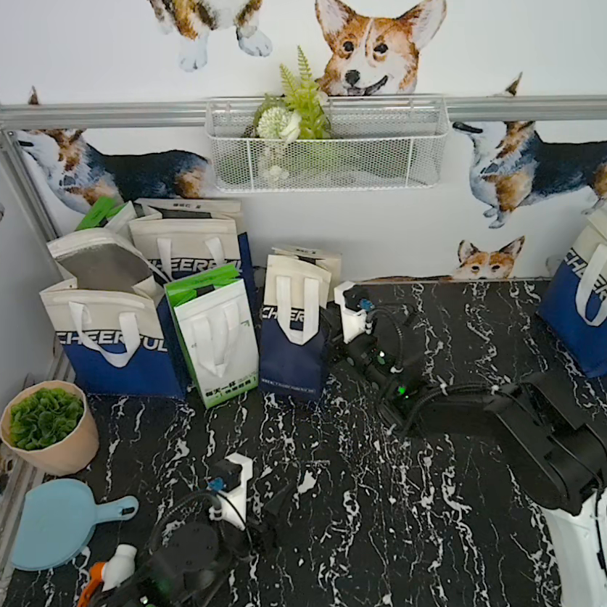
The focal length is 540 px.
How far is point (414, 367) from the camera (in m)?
0.765
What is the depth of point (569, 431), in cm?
59.2
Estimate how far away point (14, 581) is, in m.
0.840
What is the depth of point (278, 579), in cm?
83.7
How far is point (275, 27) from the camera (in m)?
0.862
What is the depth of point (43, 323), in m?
0.909
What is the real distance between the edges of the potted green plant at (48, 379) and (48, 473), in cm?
15.9
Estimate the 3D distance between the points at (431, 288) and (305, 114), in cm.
54.5
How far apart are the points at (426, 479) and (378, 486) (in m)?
0.085
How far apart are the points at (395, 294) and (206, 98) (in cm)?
57.7
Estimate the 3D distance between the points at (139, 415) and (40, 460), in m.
0.194
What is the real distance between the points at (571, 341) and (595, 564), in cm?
55.5
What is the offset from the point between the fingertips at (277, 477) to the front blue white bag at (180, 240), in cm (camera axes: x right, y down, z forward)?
-19.1, -38.2, 19.5
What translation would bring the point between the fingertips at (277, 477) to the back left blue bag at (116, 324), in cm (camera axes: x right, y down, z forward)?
-26.8, -22.6, 8.6
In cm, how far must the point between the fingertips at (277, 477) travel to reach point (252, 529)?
10.8
